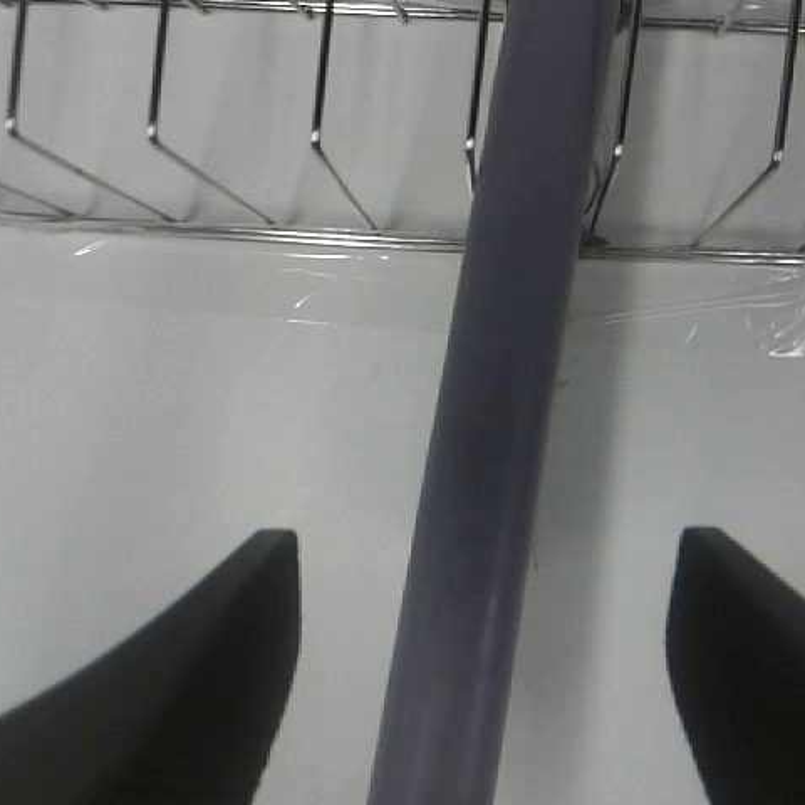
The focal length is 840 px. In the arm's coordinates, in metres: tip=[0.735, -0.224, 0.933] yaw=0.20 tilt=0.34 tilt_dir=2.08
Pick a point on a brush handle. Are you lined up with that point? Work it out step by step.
Brush handle: at (493, 421)
Going straight down, the gripper lands at: (514, 488)
Error right in the picture ~ -0.005 m
Error up in the picture ~ 0.016 m
Picture right, in the arm's axes = (cos(yaw), sin(yaw)) = (cos(0.20), sin(0.20)) = (0.980, 0.199)
Picture up, in the arm's axes = (-sin(yaw), cos(yaw)) = (-0.199, 0.980)
Move = error right * picture right + error up * picture up = -0.005 * (0.980, 0.199) + 0.016 * (-0.199, 0.980) = (-0.008, 0.015) m
Goal = tip + move = (0.735, -0.224) + (-0.008, 0.015) = (0.727, -0.209) m
Distance to move = sqrt((-0.008)**2 + 0.015**2) = 0.017 m
Lined up (within 0.02 m)? 0.017 < 0.02, so yes
